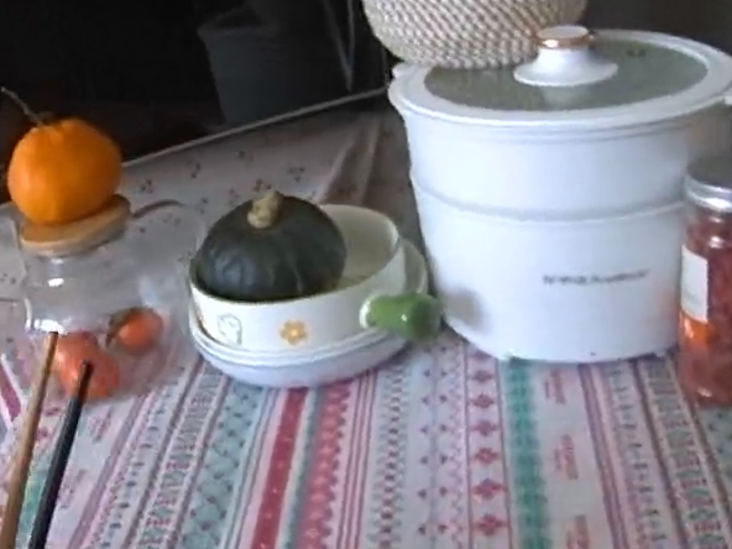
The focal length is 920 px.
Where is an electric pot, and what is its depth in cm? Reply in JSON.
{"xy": [549, 166], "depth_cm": 52.2}
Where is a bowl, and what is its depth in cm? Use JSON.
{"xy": [370, 299], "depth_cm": 60.3}
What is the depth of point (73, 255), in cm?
62.0
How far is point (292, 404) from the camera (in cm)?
62.4
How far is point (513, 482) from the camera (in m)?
0.530
